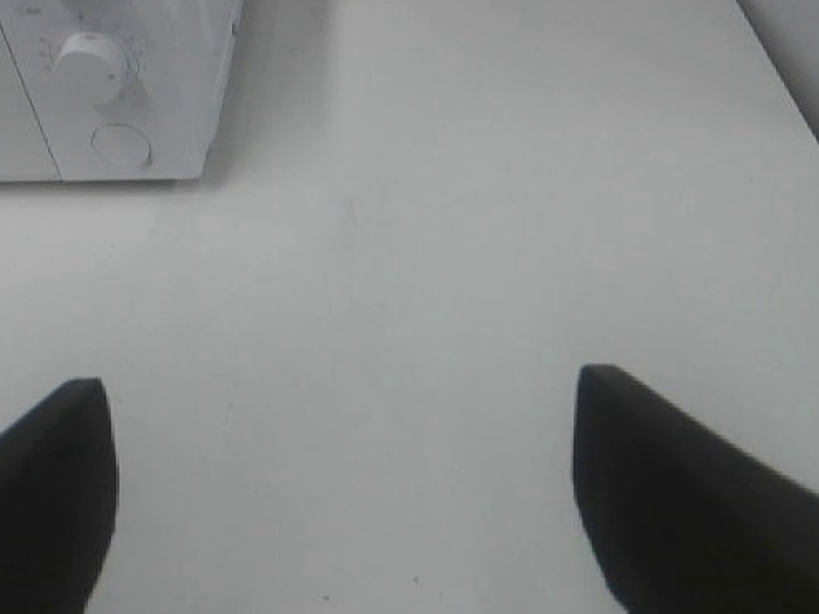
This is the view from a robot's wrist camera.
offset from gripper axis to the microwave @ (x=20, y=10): left 16.1 cm, up 1.4 cm
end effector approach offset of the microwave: 36.2 cm
